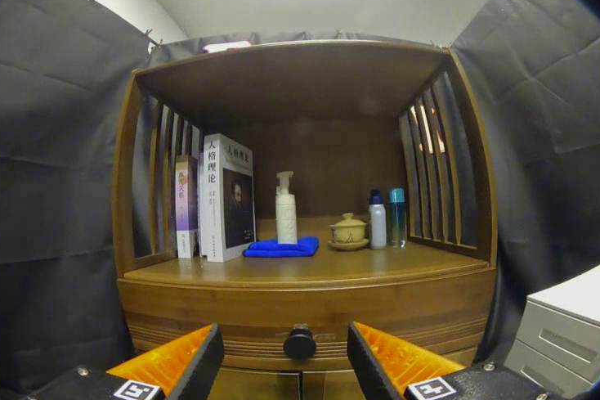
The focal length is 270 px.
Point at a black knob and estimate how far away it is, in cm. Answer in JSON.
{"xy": [298, 345], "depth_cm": 25.7}
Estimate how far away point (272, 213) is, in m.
0.663
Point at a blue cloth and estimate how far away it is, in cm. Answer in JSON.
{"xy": [266, 247], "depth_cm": 51.4}
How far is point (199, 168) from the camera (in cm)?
50.6
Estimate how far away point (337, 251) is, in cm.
52.0
